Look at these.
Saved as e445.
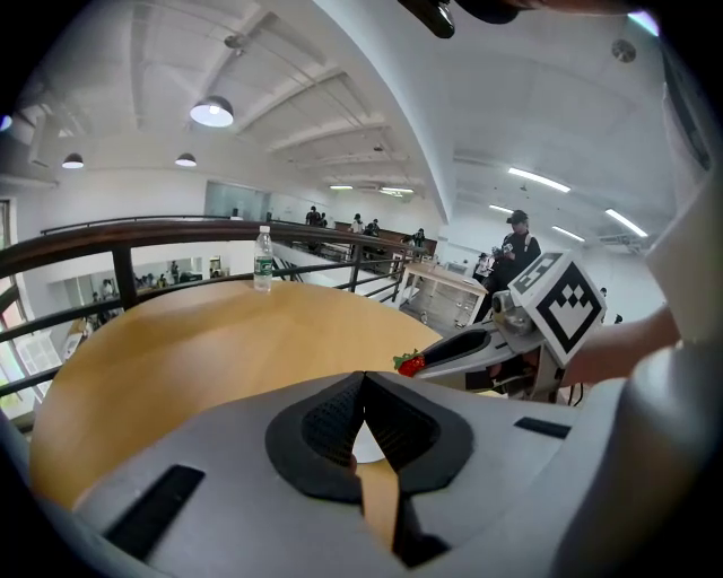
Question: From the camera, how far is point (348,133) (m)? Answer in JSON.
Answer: {"estimate_m": 3.29}

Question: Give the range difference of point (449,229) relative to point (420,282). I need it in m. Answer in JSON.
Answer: {"estimate_m": 1.10}

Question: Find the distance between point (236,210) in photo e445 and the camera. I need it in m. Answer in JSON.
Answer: {"estimate_m": 4.72}

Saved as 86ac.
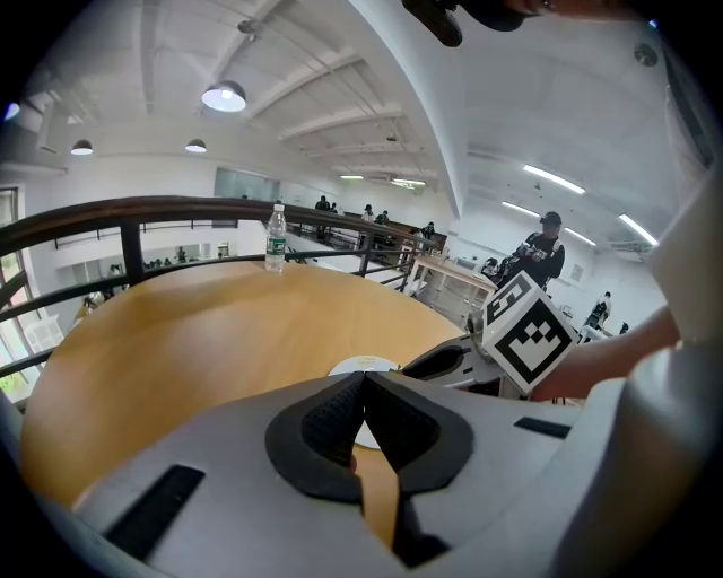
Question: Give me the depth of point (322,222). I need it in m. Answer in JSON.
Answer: {"estimate_m": 0.86}

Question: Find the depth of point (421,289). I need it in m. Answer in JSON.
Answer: {"estimate_m": 3.40}

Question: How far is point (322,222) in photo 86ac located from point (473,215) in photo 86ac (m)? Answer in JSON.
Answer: {"estimate_m": 5.92}

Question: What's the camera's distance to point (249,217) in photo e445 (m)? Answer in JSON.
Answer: {"estimate_m": 5.20}

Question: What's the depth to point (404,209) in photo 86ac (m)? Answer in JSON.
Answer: {"estimate_m": 5.58}

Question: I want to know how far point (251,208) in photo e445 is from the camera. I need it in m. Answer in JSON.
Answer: {"estimate_m": 5.14}

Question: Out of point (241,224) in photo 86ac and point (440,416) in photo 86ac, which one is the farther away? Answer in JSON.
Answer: {"estimate": "point (241,224) in photo 86ac"}

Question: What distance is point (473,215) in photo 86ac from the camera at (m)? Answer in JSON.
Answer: {"estimate_m": 4.81}

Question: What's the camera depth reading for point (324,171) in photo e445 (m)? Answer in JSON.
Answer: {"estimate_m": 5.60}

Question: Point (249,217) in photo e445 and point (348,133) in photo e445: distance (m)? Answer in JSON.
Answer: {"estimate_m": 4.35}

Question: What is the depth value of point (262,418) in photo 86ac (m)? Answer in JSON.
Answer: {"estimate_m": 0.05}

